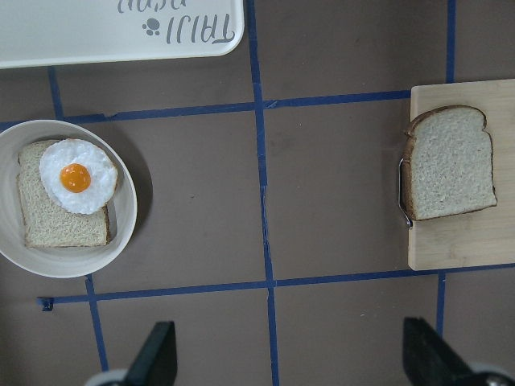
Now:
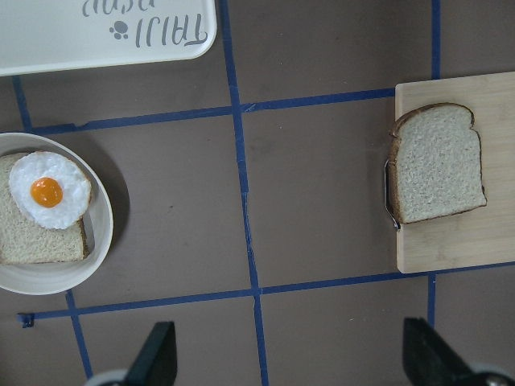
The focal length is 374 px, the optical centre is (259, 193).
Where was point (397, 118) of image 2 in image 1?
[412, 118]
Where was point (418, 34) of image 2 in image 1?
[434, 39]
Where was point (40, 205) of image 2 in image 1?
[68, 190]
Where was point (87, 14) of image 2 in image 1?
[122, 11]
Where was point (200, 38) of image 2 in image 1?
[228, 36]
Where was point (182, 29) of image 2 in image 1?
[211, 28]
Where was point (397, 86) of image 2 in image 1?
[413, 88]
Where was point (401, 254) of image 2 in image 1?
[413, 251]
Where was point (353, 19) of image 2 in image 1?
[373, 24]
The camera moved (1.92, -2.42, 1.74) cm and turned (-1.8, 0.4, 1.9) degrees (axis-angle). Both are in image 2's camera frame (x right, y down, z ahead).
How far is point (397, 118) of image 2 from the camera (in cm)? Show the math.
Same point in image 1: (412, 118)
Lens distortion: small
Without the rotation = (412, 118) rotated by (1.8, -0.4, -1.9) degrees = (407, 101)
Disparity in y = 101 − 118 = -17 px
Pixels from centre = 101 − 193 = -92 px
Depth = (focal length × move down − pixels from centre × move ahead) / disparity = (374 × (-2.42) − (-92) × 1.74) / (-17) = (-905.08 − (-160.08)) / (-17) = -745 / (-17) = 43.8 cm
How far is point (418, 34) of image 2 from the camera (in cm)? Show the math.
Same point in image 1: (434, 39)
Lens distortion: small
Without the rotation = (434, 39) rotated by (1.8, -0.4, -1.9) degrees = (428, 20)
Disparity in y = 20 − 34 = -14 px
Pixels from centre = 20 − 193 = -173 px
Depth = (focal length × move down − pixels from centre × move ahead) / disparity = (374 × (-2.42) − (-173) × 1.74) / (-14) = (-905.08 − (-301.02)) / (-14) = -604.06 / (-14) = 43.1 cm
